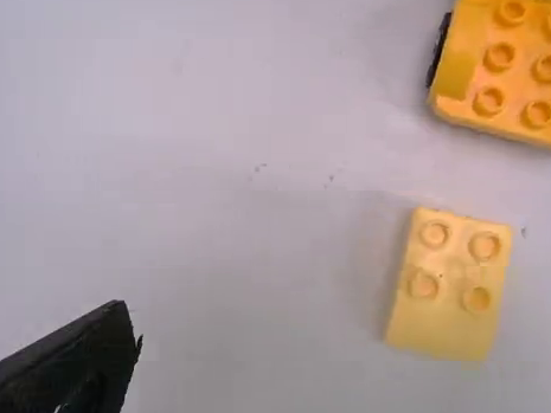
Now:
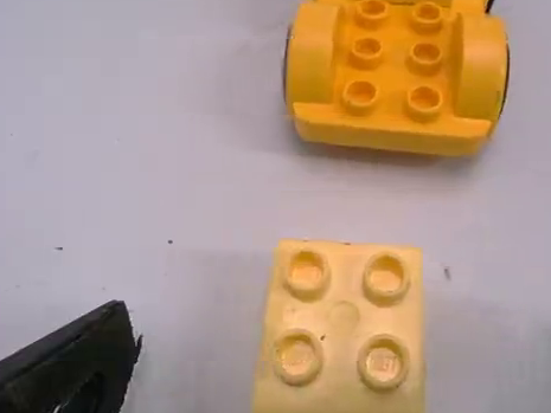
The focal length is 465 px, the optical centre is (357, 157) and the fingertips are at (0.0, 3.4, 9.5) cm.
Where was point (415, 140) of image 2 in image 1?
[524, 139]
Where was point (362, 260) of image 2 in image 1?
[473, 231]
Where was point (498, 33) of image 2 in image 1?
out of view
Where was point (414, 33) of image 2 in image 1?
[544, 38]
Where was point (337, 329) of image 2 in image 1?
[450, 272]
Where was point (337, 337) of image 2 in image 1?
[449, 277]
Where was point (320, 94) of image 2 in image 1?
[459, 93]
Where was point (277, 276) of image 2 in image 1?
[415, 231]
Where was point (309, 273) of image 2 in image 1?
[437, 233]
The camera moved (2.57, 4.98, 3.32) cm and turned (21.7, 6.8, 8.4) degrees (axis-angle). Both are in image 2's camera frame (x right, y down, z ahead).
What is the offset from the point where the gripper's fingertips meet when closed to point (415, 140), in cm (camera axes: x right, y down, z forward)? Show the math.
Same point in image 1: (524, 139)
Lens distortion: small
Without the rotation = (524, 139) rotated by (-21.7, -6.8, -8.4) degrees = (479, 297)
Shift in y = 297 − 140 = 157 px
Pixels from centre = 297 − 157 = 140 px
Depth = (focal length × move down − pixels from centre × move ahead) / shift = (465 × 4.98 − 140 × 3.32) / 157 = (2315.7 − 464.8) / 157 = 1850.9 / 157 = 11.8 cm
Right of the camera = (x − centre x) × depth / focal length = (415 − 357) × 11.8 / 465 = 1.5 cm
Down from the camera = (y − centre y) × depth / focal length = (140 − 157) × 11.8 / 465 = -0.4 cm
From the fingertips = (right, down, depth) − fingertips = (1.5, -0.4, 11.8) − (0.0, 3.4, 9.5) = (1.5, -3.8, 2.3) cm
Is that point where the fingertips would close? no
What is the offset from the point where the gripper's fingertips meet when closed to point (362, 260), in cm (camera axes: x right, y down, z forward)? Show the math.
Same point in image 1: (473, 231)
Lens distortion: small
Without the rotation = (473, 231) rotated by (-21.7, -6.8, -8.4) degrees = (452, 411)
Shift in y = 411 − 260 = 151 px
Pixels from centre = 411 − 157 = 254 px
Depth = (focal length × move down − pixels from centre × move ahead) / shift = (465 × 4.98 − 254 × 3.32) / 151 = (2315.7 − 843.28) / 151 = 1472.42 / 151 = 9.8 cm
Right of the camera = (x − centre x) × depth / focal length = (362 − 357) × 9.8 / 465 = 0.1 cm
Down from the camera = (y − centre y) × depth / focal length = (260 − 157) × 9.8 / 465 = 2.2 cm
From the fingertips = (right, down, depth) − fingertips = (0.1, 2.2, 9.8) − (0.0, 3.4, 9.5) = (0.1, -1.2, 0.3) cm
Is that point where the fingertips would close? maybe
